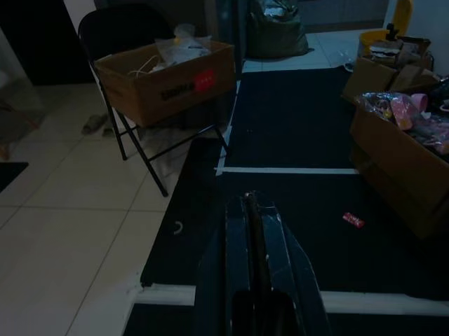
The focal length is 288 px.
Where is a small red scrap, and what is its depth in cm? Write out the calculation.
Pixel: (352, 220)
Edge pixels: (344, 214), (362, 225)
Size in pixels = sqrt((362 - 344)^2 + (225 - 214)^2) = 21 px
Actual size: about 7.7 cm
Depth = focal length * actual size / size in pixels = 288 * 7.7 / 21 = 105.6 cm
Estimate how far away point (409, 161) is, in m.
0.943
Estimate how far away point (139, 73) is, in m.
1.209
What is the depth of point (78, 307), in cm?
92.8
